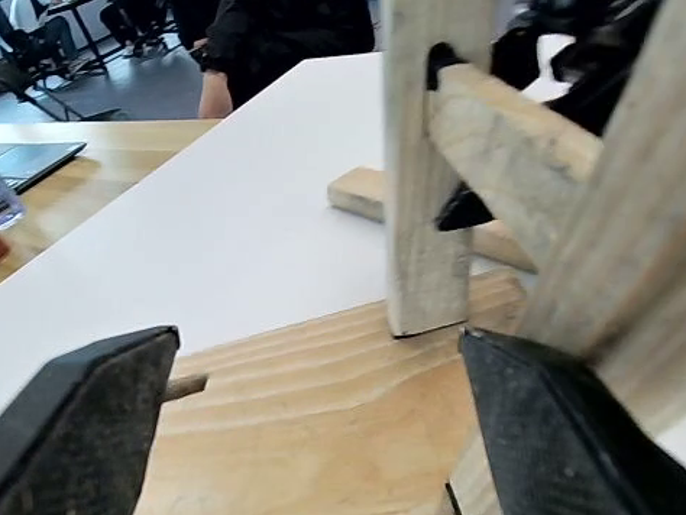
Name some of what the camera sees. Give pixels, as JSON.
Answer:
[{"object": "board", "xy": [310, 466]}]

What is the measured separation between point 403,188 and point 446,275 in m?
0.05

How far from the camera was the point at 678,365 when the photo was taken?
0.235ft

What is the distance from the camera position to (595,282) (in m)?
0.07

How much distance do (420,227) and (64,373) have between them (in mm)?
147

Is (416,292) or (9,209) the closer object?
(416,292)

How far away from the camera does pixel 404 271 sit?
0.20 metres

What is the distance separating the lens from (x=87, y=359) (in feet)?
0.22

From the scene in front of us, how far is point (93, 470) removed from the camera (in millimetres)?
60

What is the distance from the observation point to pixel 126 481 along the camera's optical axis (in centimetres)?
7.0

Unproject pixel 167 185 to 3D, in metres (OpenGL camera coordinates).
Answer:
(-0.185, 0.075, -0.454)

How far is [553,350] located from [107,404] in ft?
0.24

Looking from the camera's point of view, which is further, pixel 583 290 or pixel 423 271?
pixel 423 271

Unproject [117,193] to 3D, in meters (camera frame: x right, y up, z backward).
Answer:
(-0.262, 0.075, -0.498)

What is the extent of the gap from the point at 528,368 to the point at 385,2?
12.3cm

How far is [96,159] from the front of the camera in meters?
0.60

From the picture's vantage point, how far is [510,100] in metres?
0.12

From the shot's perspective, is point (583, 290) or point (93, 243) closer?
point (583, 290)
